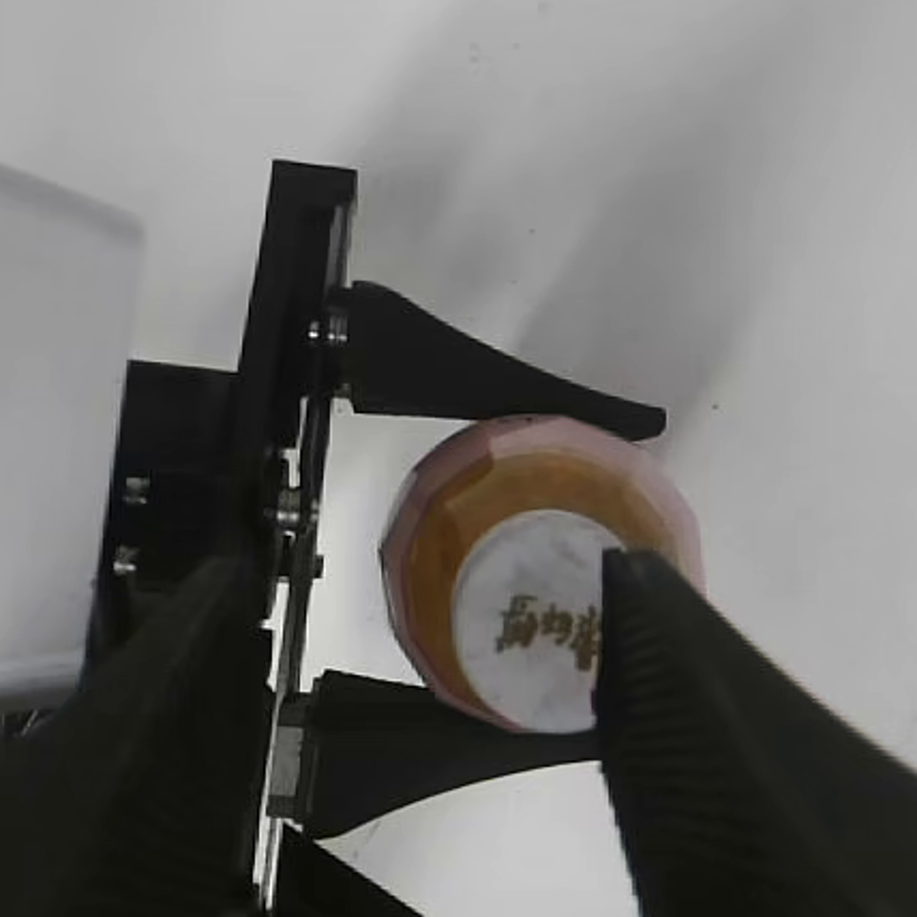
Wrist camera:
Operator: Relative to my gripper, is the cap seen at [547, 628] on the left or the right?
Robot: It's right for the cap seen at [547, 628].
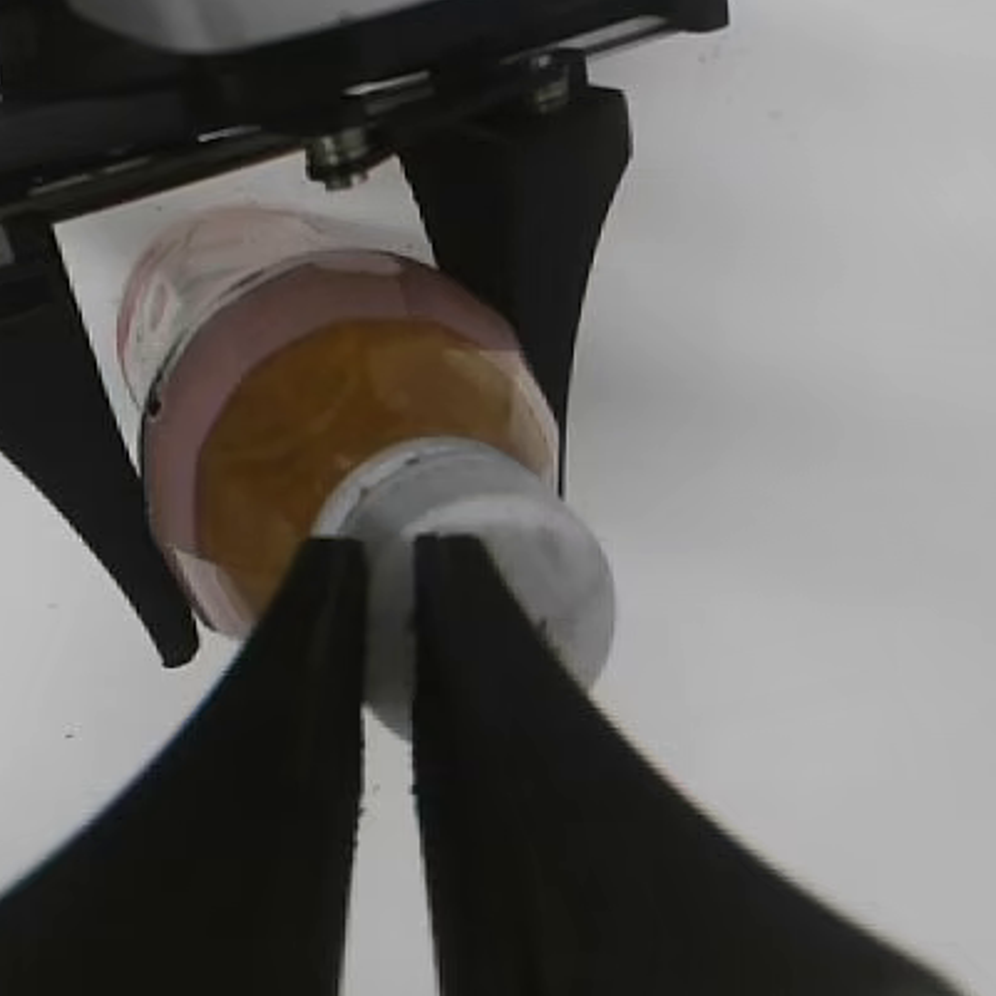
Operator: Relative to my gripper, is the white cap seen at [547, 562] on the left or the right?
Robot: It's right for the white cap seen at [547, 562].
